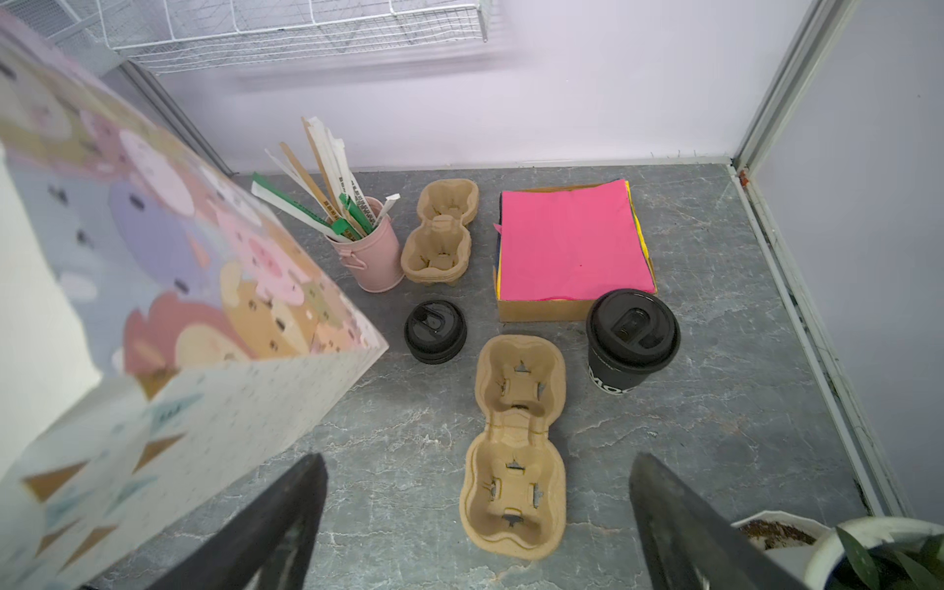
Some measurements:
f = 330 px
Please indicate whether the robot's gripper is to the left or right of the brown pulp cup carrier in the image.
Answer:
left
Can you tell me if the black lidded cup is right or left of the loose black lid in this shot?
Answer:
right
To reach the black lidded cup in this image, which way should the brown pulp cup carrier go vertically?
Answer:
up
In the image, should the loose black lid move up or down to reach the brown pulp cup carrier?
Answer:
down
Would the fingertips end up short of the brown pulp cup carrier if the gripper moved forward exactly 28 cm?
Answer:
no
